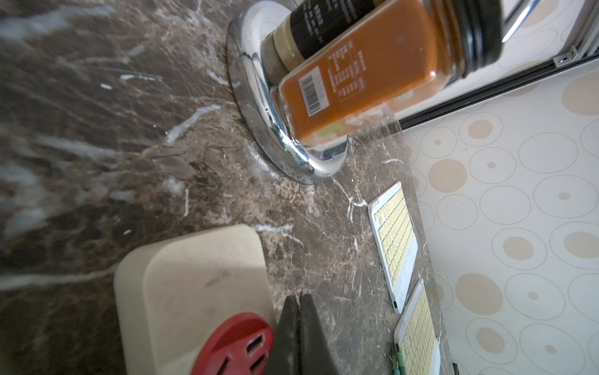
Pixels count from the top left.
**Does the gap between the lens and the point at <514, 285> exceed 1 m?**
Nope

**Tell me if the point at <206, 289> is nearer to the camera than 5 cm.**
Nope

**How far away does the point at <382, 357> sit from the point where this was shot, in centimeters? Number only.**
23.1

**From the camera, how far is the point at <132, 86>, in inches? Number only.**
3.7

